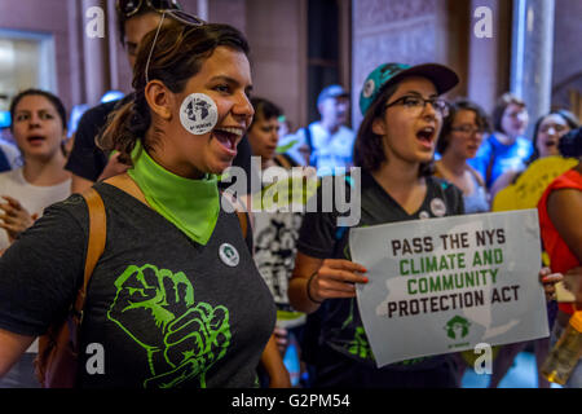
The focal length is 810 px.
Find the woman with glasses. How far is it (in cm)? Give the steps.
Location: (382, 201)
Edge pixels: (340, 384), (415, 66)
Size in pixels = √((415 − 340)² + (384 − 66)²) = 327 px
Actual size ≈ 79.7 cm
Depth = focal length × actual size / size in pixels = 810 × 79.7 / 327 = 197.4 cm
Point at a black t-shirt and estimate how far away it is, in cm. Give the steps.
Location: (336, 247)
Edge pixels: (329, 369), (427, 177)
Size in pixels = √((427 − 329)² + (369 − 177)²) = 216 px
Actual size ≈ 51.4 cm
Depth = focal length × actual size / size in pixels = 810 × 51.4 / 216 = 192.8 cm
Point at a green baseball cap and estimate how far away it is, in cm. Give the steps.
Location: (401, 73)
Edge pixels: (362, 88), (453, 71)
Size in pixels = √((453 − 362)² + (88 − 71)²) = 93 px
Actual size ≈ 23.0 cm
Depth = focal length × actual size / size in pixels = 810 × 23.0 / 93 = 200.3 cm
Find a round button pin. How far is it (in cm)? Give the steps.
Location: (198, 114)
Edge pixels: (195, 93), (201, 133)
Size in pixels = √((201 − 195)² + (133 − 93)²) = 40 px
Actual size ≈ 7.6 cm
Depth = focal length × actual size / size in pixels = 810 × 7.6 / 40 = 153.9 cm
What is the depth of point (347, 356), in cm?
190.0
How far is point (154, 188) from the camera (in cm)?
152.6
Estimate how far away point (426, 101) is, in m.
1.982
